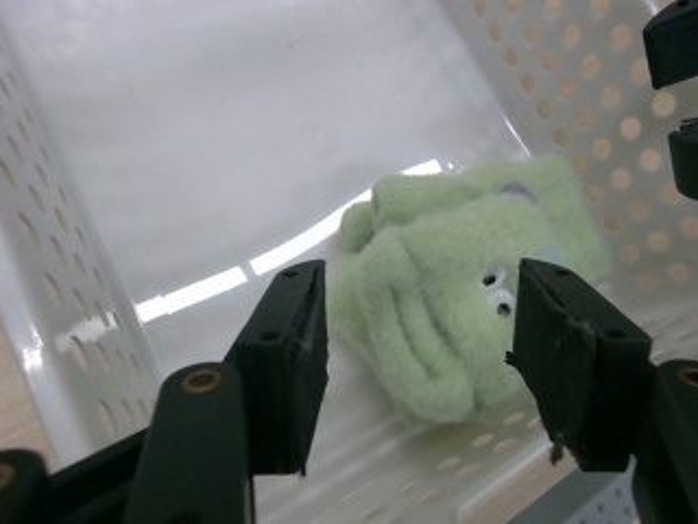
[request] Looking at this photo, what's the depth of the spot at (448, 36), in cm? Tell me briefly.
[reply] Its depth is about 24.2cm.
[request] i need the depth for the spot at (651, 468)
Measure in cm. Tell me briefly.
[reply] Around 6.4cm.
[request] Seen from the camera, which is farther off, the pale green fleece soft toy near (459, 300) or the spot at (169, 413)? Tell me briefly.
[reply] The pale green fleece soft toy near (459, 300), by depth.
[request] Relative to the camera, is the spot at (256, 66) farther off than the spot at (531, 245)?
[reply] yes
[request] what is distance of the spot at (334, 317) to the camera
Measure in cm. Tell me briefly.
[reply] That's 17.0cm.
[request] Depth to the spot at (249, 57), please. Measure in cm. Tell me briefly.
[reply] Maybe 21.5cm.
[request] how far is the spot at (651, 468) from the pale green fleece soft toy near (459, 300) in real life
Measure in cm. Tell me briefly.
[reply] That's roughly 8.3cm.
